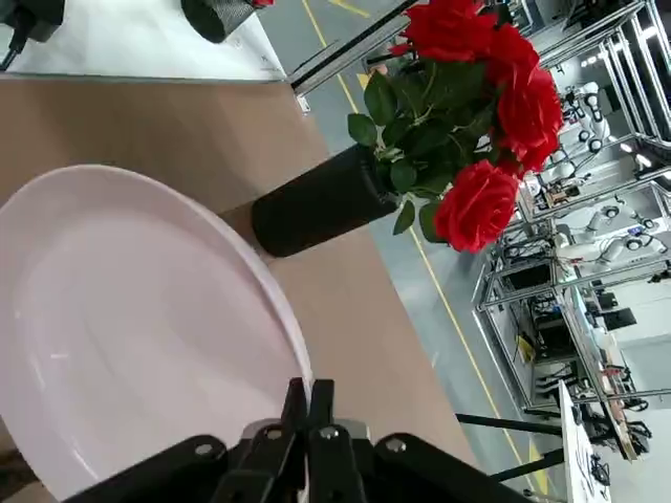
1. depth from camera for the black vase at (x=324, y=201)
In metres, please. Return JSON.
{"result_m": 0.501}
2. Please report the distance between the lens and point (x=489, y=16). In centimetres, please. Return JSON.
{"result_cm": 37.7}
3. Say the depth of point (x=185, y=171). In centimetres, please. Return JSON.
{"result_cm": 49.6}
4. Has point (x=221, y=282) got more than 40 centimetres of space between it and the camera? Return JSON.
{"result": false}
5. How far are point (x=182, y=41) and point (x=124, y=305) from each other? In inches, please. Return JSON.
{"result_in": 20.3}
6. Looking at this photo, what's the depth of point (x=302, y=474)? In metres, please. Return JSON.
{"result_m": 0.114}
